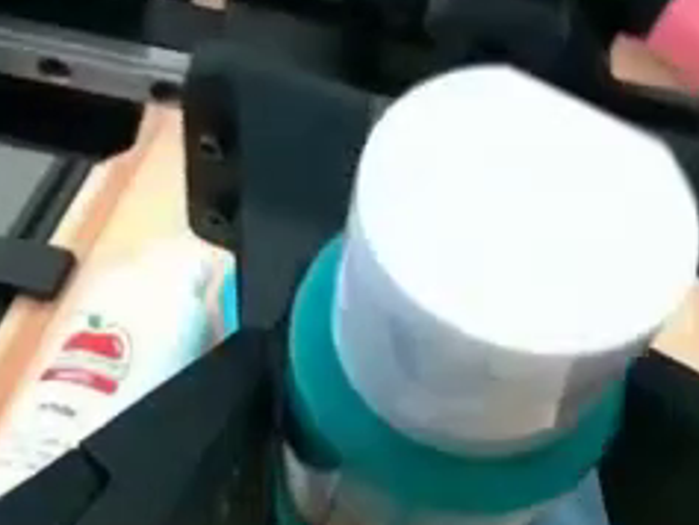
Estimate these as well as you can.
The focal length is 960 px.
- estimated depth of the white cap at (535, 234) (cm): 7
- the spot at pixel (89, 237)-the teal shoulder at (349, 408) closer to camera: teal shoulder at (349, 408)
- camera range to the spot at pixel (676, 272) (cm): 7
